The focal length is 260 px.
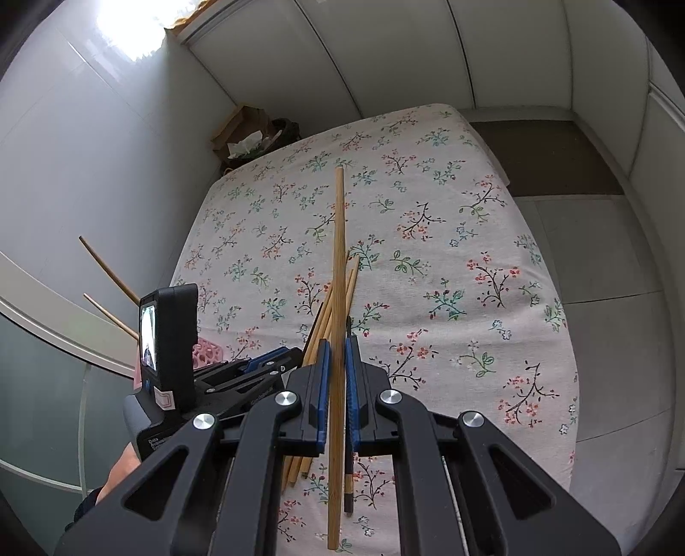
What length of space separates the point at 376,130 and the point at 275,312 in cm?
32.9

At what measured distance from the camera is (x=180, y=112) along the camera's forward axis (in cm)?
55.7

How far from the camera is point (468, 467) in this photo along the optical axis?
0.051 m

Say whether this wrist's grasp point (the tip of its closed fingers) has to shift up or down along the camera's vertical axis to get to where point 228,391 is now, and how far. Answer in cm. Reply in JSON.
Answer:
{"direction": "down", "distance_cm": 3.6}

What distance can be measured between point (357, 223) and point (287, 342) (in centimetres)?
16.5

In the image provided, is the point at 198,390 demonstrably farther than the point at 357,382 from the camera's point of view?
Yes

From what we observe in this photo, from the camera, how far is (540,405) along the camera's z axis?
15.0 centimetres

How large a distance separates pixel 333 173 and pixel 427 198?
0.538 feet

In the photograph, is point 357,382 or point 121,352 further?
point 121,352

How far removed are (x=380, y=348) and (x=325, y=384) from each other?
16.3 cm

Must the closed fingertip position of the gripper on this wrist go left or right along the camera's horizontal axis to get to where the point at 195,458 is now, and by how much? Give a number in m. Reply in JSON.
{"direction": "left", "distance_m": 0.037}

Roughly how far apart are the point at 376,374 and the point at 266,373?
0.122 m

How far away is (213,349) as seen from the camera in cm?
31.4

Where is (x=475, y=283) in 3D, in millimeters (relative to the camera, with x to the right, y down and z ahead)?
(130, 0, 226)

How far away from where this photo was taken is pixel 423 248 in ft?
0.878

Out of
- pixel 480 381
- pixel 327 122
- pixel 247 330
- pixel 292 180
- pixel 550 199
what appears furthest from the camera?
pixel 327 122

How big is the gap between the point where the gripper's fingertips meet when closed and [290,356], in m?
0.128

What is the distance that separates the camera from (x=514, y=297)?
0.665 feet

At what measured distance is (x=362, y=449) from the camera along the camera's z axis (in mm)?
65

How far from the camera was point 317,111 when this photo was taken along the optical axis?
0.779 m

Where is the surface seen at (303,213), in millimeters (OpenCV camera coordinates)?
(-50, -103, 374)

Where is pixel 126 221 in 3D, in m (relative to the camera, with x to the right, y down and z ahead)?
(-0.495, -0.145, 0.458)

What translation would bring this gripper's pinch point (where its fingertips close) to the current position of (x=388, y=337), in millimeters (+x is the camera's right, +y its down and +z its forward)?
(46, 14, 114)

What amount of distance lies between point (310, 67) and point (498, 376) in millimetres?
903

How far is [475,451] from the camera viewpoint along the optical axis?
52 millimetres

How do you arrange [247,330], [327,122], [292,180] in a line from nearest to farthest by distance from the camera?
[247,330]
[292,180]
[327,122]

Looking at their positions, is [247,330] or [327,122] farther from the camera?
[327,122]
